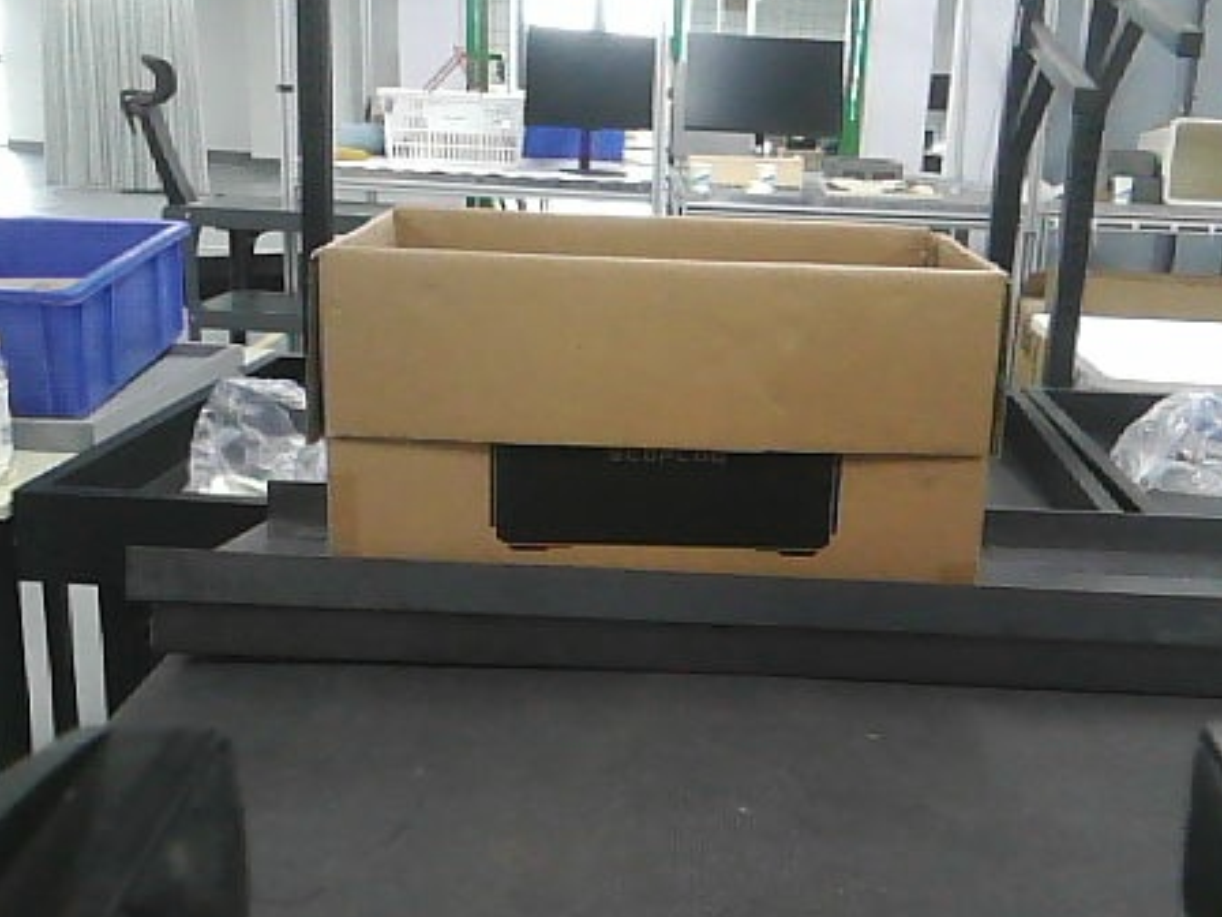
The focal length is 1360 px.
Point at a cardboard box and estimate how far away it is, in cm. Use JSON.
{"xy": [658, 427], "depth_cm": 89.4}
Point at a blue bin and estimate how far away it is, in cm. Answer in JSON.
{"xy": [12, 296], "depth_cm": 145.2}
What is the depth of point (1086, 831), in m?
0.777
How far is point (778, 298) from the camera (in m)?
0.882
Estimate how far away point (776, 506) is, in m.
0.924
